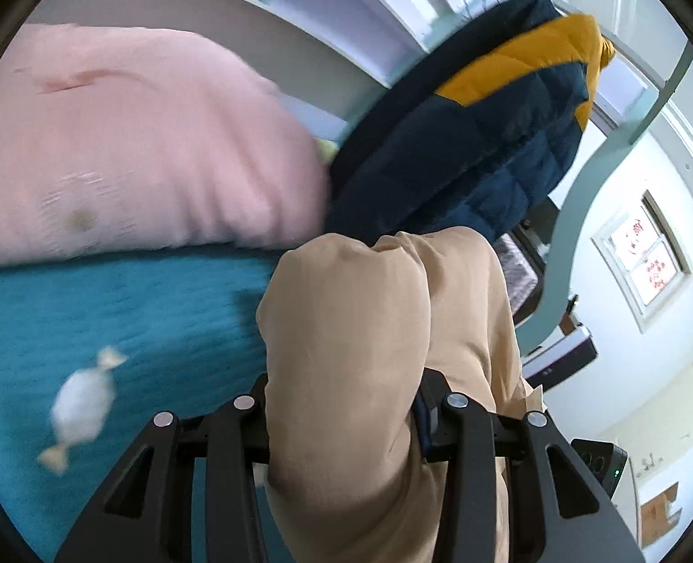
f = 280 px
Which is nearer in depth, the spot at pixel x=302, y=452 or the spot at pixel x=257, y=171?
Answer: The spot at pixel x=302, y=452
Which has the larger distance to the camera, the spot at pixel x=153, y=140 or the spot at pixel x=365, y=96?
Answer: The spot at pixel x=365, y=96
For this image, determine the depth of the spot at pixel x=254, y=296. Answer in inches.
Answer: 17.5 in
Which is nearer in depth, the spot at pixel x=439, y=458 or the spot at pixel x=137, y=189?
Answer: The spot at pixel x=439, y=458
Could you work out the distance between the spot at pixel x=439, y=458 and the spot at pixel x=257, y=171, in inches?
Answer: 15.2 in
